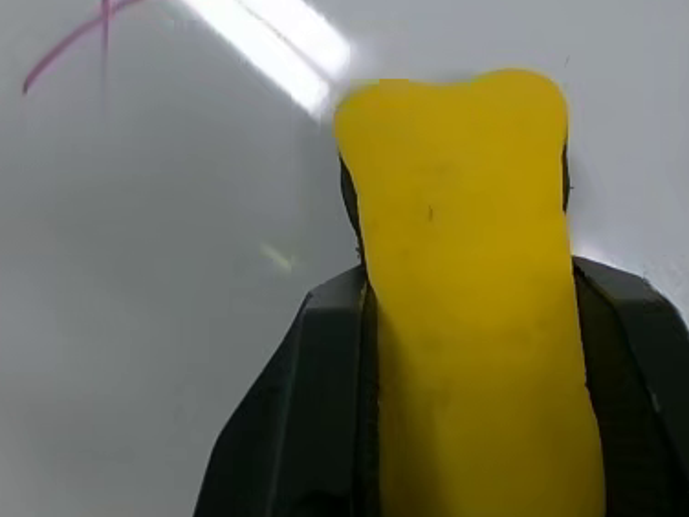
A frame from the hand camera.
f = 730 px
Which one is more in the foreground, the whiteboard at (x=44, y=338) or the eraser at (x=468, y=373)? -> the eraser
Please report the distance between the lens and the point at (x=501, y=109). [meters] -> 0.098 m
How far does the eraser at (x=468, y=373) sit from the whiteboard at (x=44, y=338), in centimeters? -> 8.0 cm
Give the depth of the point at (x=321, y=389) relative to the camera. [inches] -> 2.8 in
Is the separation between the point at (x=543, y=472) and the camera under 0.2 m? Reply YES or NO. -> YES
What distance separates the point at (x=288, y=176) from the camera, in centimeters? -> 13.0 cm
